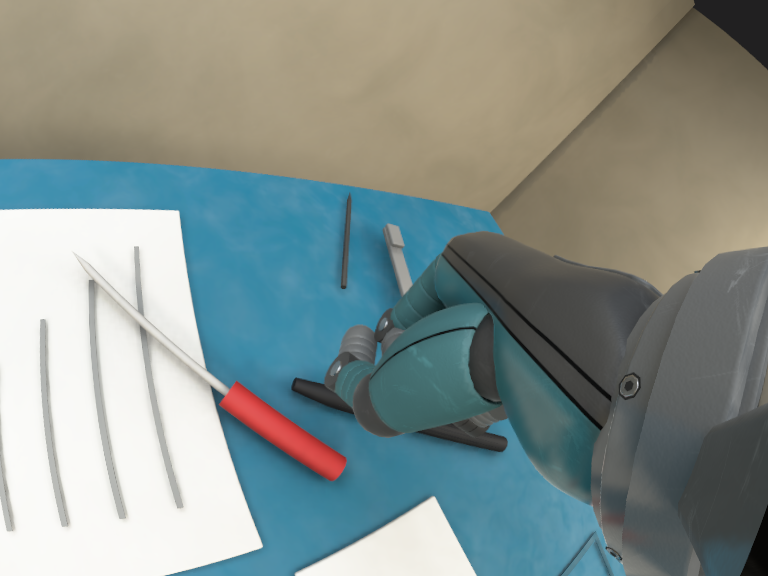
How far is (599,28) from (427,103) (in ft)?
2.769

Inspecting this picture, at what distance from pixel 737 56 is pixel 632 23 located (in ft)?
1.959

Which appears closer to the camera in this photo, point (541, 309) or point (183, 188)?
point (541, 309)

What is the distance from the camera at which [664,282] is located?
4.980ft

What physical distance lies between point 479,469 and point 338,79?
3.769 feet

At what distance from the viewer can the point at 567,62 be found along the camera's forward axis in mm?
1334

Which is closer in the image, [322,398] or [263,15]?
[322,398]

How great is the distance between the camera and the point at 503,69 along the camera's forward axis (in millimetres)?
1282

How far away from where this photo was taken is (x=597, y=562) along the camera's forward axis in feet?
1.059

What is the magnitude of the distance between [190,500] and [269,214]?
0.265m

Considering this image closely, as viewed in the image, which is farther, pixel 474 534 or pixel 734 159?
pixel 734 159

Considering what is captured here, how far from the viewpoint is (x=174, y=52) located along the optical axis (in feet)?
2.591

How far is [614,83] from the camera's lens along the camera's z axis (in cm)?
153.8

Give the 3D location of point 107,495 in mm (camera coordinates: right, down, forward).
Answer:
(-155, 117, 159)

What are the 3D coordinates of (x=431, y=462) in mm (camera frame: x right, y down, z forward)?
(39, 145, 301)

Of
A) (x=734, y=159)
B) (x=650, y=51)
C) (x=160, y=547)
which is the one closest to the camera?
(x=160, y=547)

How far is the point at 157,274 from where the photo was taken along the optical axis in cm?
25.7

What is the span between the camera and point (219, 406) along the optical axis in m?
0.236

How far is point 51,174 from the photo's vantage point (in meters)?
0.242

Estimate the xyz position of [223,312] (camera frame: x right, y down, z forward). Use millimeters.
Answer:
(-121, 19, 278)

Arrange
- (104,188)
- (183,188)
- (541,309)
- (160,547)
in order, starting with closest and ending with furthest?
(541,309) < (160,547) < (104,188) < (183,188)

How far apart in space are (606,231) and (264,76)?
5.543ft

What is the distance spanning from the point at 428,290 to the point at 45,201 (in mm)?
312
